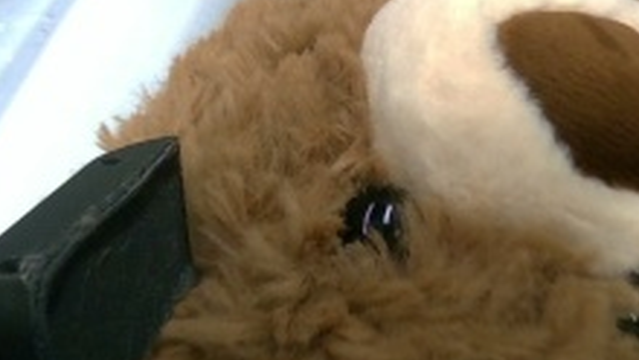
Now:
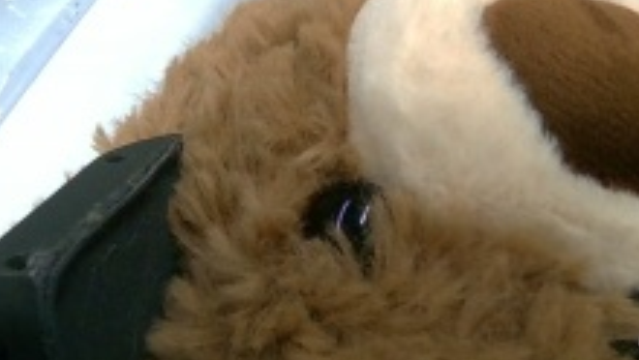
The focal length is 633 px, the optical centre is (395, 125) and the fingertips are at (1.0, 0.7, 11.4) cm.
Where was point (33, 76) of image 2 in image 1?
[16, 88]
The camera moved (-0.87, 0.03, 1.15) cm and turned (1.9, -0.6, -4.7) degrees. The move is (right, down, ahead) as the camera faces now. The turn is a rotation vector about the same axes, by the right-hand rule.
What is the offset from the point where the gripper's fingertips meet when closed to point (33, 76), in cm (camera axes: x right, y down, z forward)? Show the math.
Same point in image 1: (16, 88)
Lens distortion: small
Without the rotation = (16, 88) rotated by (-1.9, 0.6, 4.7) degrees = (29, 79)
Shift in x = 29 - 33 = -4 px, too small to triangulate
Depth by eye ≈ 23.7 cm
Right of the camera ≈ -13.7 cm
Down from the camera ≈ -1.8 cm
Offset = (right, down, depth) - fingertips = (-13.7, -1.8, 23.7) - (1.0, 0.7, 11.4) = (-14.7, -2.5, 12.3) cm
Between the fingers? no
